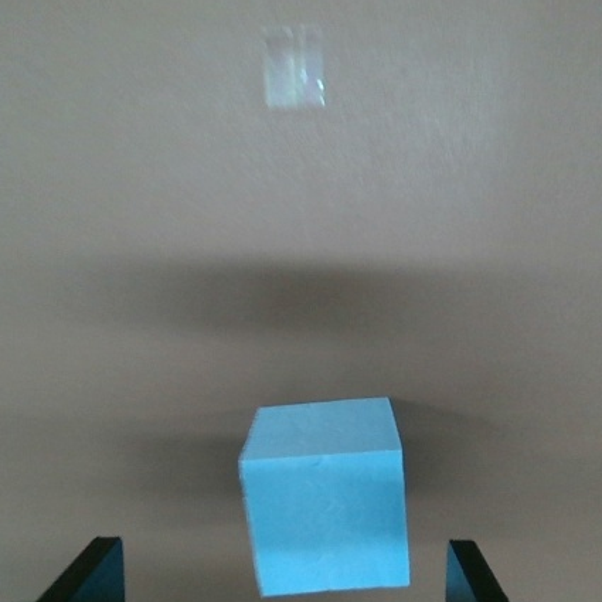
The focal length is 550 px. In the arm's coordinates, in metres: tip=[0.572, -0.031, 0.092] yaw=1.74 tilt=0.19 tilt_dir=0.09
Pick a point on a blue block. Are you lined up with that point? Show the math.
Blue block: at (319, 463)
Spot straight below the gripper: (293, 496)
Gap right in the picture ≈ 0.010 m
Gap up in the picture ≈ 0.012 m
Picture right, in the arm's axes = (cos(yaw), sin(yaw)) = (cos(1.74), sin(1.74)) = (-0.168, 0.986)
Picture up, in the arm's axes = (-sin(yaw), cos(yaw)) = (-0.986, -0.168)
Move = gap right × picture right + gap up × picture up = 0.010 × (-0.168, 0.986) + 0.012 × (-0.986, -0.168) = (-0.014, 0.008) m
Target = tip + move = (0.572, -0.031) + (-0.014, 0.008) = (0.558, -0.023) m
Length of the move = √((-0.014)² + 0.008²) = 0.016 m
Lined up (within 0.02 m)? 0.016 < 0.02, so yes
